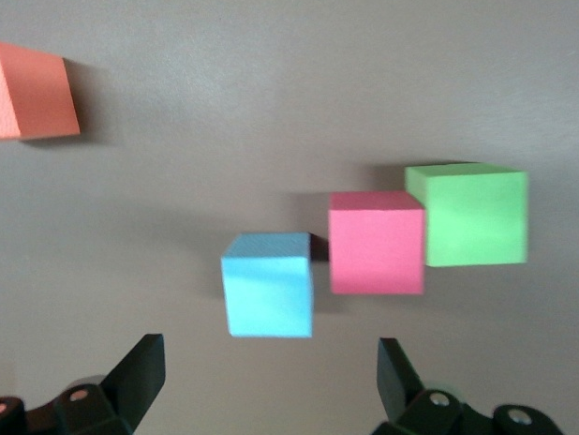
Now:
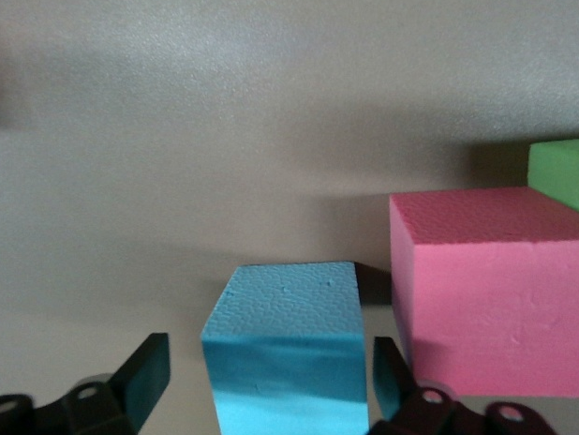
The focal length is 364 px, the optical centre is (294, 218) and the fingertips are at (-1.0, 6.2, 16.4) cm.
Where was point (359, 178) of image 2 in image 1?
[313, 183]
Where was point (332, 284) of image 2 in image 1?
[294, 241]
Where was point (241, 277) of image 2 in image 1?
[242, 238]
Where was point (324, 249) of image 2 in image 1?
[292, 225]
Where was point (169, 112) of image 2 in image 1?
[204, 140]
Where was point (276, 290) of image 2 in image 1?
[263, 243]
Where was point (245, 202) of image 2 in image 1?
[247, 194]
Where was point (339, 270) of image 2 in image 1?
[299, 235]
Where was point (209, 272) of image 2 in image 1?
[222, 236]
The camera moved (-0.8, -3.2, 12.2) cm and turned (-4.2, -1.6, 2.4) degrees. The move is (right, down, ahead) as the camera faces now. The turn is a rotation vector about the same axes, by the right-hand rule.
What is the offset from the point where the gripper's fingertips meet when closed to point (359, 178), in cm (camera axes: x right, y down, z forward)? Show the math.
Same point in image 1: (313, 183)
Lens distortion: small
Corrected for the turn = (313, 183) rotated by (4.2, 1.6, -2.4) degrees = (321, 155)
Parallax in x = 321 - 359 = -38 px
Pixels from centre = 321 - 294 = 27 px
Depth = (focal length * move right - pixels from centre * move ahead) / parallax = (364 * (-0.8) - 27 * 12.2) / (-38) = (-291.2 - 329.4) / (-38) = -620.6 / (-38) = 16.3 cm
Right of the camera = (x - centre x) * depth / focal length = (359 - 294) * 16.3 / 364 = 2.9 cm
Down from the camera = (y - centre y) * depth / focal length = (178 - 218) * 16.3 / 364 = -1.8 cm
Offset = (right, down, depth) - fingertips = (2.9, -1.8, 16.3) - (-1.0, 6.2, 16.4) = (3.9, -8.0, -0.1) cm
If I closed now, would that point be between the fingertips? no
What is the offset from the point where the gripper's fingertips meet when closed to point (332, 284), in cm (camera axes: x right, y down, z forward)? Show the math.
Same point in image 1: (294, 241)
Lens distortion: small
Corrected for the turn = (294, 241) rotated by (4.2, 1.6, -2.4) degrees = (305, 214)
Parallax in y = 214 - 284 = -70 px
Pixels from centre = 214 - 218 = -4 px
Depth = (focal length * move down - pixels from centre * move ahead) / parallax = (364 * (-3.2) - (-4) * 12.2) / (-70) = (-1164.8 - (-48.8)) / (-70) = -1116 / (-70) = 15.9 cm
Right of the camera = (x - centre x) * depth / focal length = (332 - 294) * 15.9 / 364 = 1.7 cm
Down from the camera = (y - centre y) * depth / focal length = (284 - 218) * 15.9 / 364 = 2.9 cm
Offset = (right, down, depth) - fingertips = (1.7, 2.9, 15.9) - (-1.0, 6.2, 16.4) = (2.7, -3.3, -0.5) cm
If I closed now, would that point be between the fingertips? no
